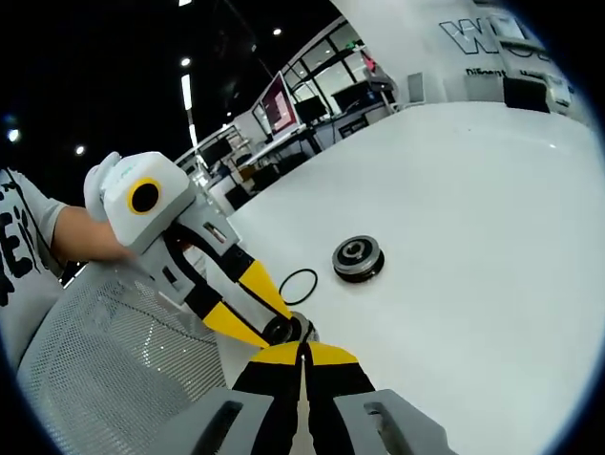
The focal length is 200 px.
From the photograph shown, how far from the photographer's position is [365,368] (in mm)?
98

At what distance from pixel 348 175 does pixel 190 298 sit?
319mm

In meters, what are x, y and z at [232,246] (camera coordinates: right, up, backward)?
(-0.053, -0.014, -0.148)

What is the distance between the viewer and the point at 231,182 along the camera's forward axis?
2.50m

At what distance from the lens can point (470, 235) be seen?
0.13 meters

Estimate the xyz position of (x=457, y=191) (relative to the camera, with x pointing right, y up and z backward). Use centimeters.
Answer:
(16.8, 4.3, -17.2)

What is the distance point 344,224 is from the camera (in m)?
0.23

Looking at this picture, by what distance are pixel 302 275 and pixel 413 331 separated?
0.12 meters

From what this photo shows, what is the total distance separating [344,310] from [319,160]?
502mm

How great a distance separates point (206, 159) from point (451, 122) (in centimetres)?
267.2

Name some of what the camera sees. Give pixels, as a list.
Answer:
- loose rubber ring (300,282)

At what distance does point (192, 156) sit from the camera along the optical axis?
10.506 feet

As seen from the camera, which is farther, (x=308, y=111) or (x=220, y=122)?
(x=220, y=122)

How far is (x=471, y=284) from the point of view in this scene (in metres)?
0.10

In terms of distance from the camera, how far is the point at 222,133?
3211mm

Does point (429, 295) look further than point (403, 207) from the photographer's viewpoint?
No

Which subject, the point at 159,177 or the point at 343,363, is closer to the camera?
the point at 343,363

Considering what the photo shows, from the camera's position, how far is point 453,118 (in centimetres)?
37.0
